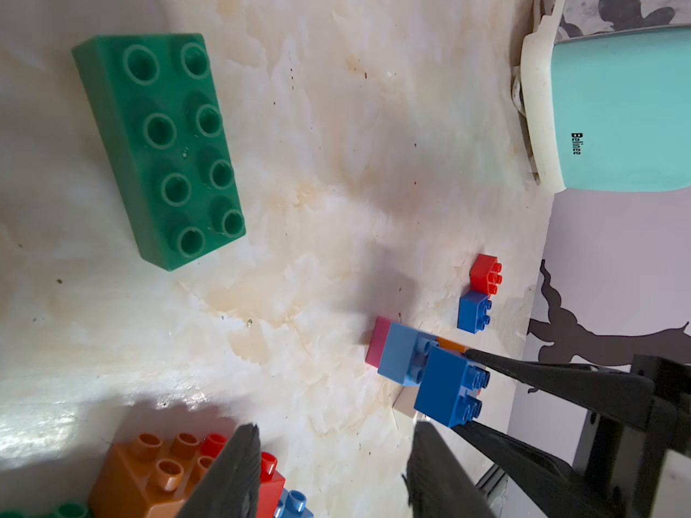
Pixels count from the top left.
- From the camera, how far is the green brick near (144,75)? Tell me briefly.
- 99 mm, roughly.
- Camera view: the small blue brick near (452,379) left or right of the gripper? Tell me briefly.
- Should be right.
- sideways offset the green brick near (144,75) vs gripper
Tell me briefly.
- 50 mm left, more or less.
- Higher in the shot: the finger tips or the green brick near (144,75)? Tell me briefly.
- The green brick near (144,75) is higher in the shot.
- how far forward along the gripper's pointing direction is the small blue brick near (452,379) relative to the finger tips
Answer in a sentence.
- It's 71 mm.
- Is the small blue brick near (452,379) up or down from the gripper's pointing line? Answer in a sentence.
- Move down.
